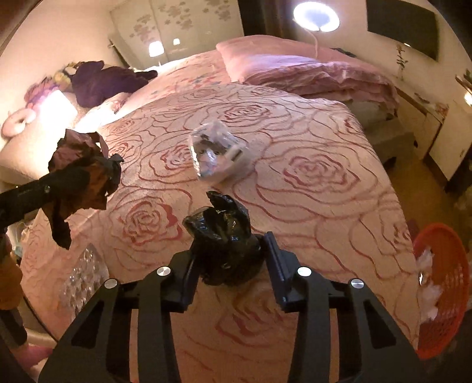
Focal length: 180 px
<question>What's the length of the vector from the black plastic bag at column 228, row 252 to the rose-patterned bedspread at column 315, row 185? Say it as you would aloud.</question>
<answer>one hundred fifteen millimetres</answer>
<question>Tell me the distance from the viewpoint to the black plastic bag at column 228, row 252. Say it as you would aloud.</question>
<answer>ninety-four millimetres</answer>
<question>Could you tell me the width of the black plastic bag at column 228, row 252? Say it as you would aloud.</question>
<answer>thirty-six millimetres</answer>
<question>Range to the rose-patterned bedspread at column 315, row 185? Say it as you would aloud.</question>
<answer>one hundred sixty-four millimetres</answer>
